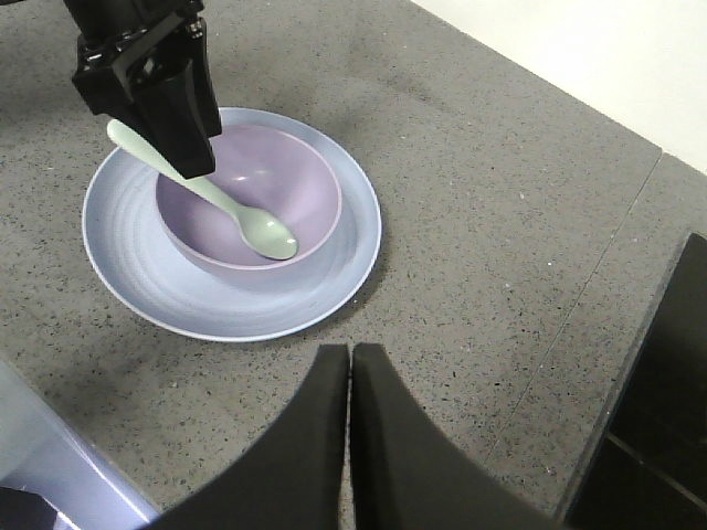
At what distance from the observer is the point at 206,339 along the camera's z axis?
37.7cm

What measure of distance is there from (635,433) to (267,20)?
0.53 meters

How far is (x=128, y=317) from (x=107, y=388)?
1.97 inches

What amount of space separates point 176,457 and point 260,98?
33.5 cm

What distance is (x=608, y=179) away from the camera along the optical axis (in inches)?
21.94

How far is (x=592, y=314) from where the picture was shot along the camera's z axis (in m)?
0.45

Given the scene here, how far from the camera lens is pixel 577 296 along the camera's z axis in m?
0.46

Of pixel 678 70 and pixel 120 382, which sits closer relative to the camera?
pixel 120 382

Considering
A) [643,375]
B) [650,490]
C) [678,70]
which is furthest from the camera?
[678,70]

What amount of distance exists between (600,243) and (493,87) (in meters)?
0.22

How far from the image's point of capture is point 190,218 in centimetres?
40.7

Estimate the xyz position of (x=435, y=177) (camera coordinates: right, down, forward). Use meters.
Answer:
(0.075, -0.064, 0.513)

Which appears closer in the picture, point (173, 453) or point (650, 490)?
point (173, 453)

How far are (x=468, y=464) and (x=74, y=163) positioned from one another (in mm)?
450

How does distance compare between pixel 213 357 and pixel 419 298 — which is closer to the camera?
pixel 213 357

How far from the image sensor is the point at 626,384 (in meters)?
0.41

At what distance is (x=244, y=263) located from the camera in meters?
0.41

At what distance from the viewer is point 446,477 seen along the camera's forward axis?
6.9 centimetres

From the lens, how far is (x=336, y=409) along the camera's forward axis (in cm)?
8.9

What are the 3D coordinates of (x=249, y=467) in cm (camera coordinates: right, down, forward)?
(-1.4, 2.9, 7.1)

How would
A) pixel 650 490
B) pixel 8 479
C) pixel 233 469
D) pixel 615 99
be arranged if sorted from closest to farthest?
pixel 233 469, pixel 8 479, pixel 650 490, pixel 615 99

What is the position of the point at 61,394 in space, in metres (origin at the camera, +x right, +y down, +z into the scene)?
(-0.181, 0.092, 0.340)

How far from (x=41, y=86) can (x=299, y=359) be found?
33.7 cm
